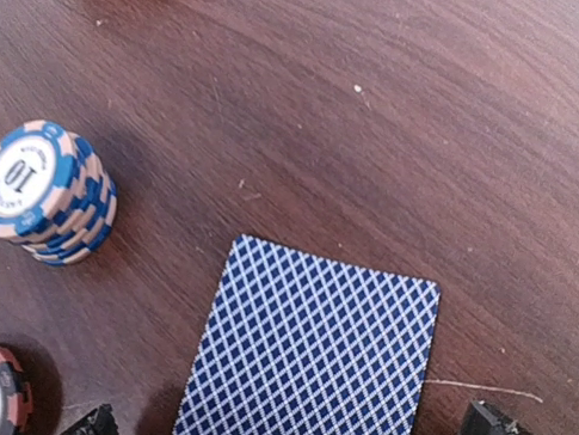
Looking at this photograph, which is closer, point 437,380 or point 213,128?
point 437,380

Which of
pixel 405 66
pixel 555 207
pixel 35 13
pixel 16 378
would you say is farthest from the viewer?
pixel 35 13

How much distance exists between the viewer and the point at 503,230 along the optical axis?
0.391 ft

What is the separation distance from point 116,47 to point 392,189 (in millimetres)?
134

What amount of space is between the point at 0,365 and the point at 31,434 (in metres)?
0.026

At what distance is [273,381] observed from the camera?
0.345ft

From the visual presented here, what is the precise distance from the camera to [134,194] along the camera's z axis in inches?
5.13

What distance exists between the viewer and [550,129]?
0.134m

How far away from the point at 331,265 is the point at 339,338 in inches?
0.84

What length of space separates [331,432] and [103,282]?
0.082 m

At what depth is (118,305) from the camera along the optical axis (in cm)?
11.6

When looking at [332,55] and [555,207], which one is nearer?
[555,207]

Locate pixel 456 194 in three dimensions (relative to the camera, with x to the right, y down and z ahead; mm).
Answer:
(55, -8, 125)

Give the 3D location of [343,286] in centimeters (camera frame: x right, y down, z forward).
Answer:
(1.5, 2.0, 11.5)

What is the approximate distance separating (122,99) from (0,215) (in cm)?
6.9

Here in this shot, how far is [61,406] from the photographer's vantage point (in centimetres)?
10.3

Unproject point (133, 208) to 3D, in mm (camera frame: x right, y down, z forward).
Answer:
(-52, -3, 128)

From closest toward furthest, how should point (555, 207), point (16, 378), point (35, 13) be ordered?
point (16, 378) < point (555, 207) < point (35, 13)

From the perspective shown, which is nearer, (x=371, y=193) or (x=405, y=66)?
(x=371, y=193)

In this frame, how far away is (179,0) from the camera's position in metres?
0.170

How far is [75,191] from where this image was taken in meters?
0.108

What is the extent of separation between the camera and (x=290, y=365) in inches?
4.20

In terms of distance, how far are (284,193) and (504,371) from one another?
0.088 meters
